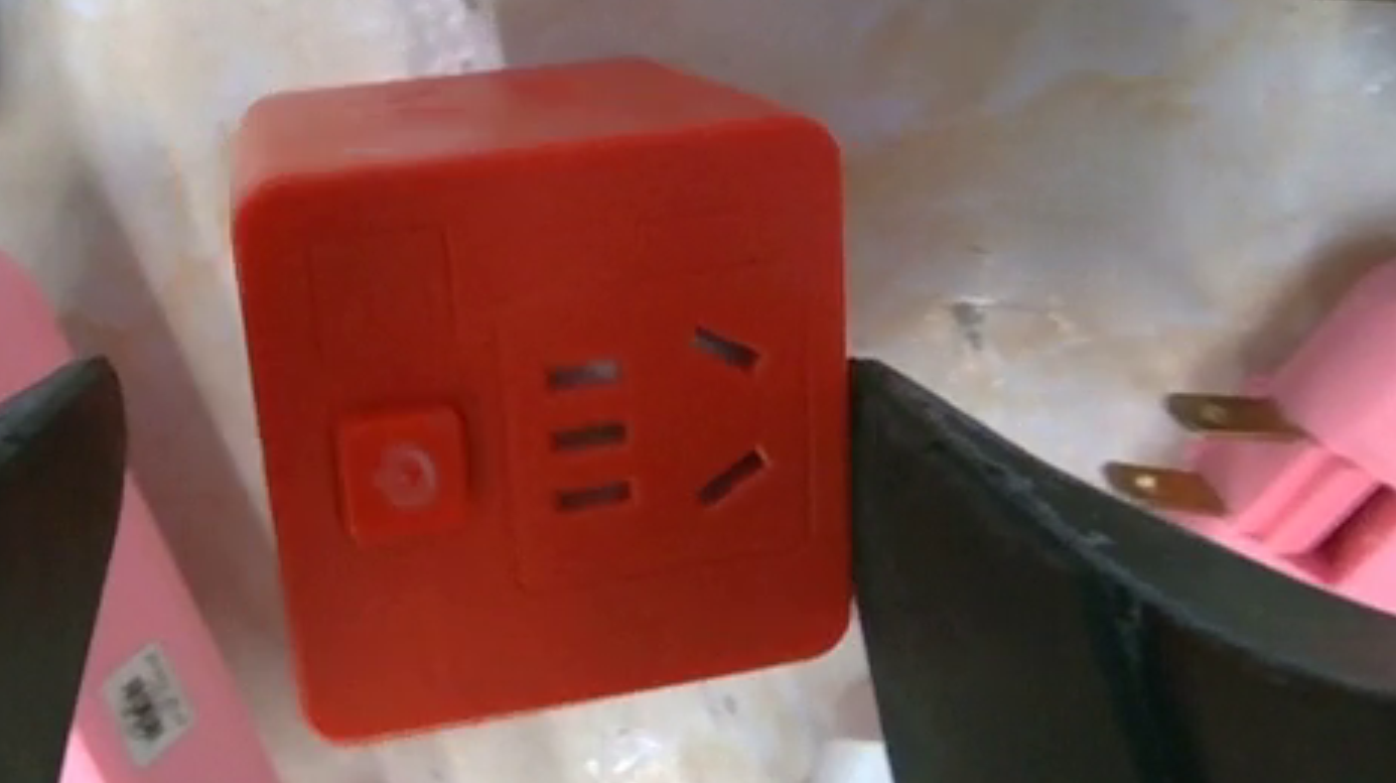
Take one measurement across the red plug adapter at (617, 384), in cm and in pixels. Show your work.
Physical span ≈ 5.7 cm
Opposite edges: (260, 423), (842, 360)
Span in pixels = √((842 - 260)² + (423 - 360)²) = 585 px
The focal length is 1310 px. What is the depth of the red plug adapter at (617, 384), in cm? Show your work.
Distance = focal length × physical span / span in pixels = 1310 × 5.7 / 585 = 12.8 cm
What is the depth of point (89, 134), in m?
0.24
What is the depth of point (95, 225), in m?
0.24
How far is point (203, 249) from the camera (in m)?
0.23
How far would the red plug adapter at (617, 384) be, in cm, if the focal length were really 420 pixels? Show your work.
Distance = focal length × physical span / span in pixels = 420 × 5.7 / 585 = 4.1 cm
